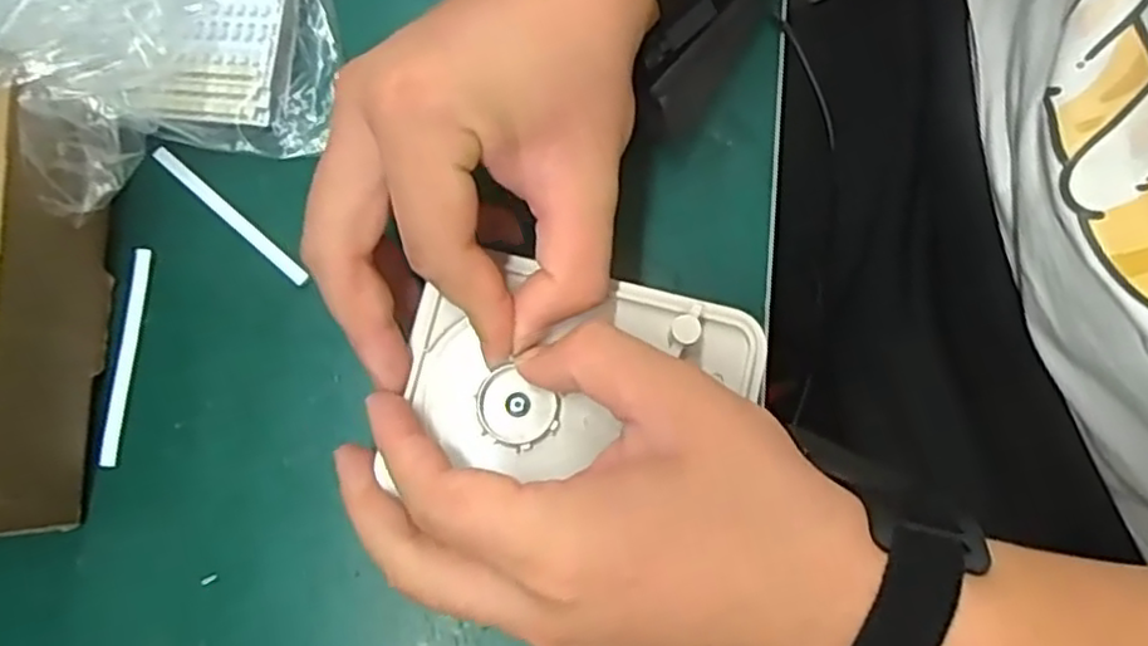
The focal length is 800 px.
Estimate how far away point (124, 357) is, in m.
0.330
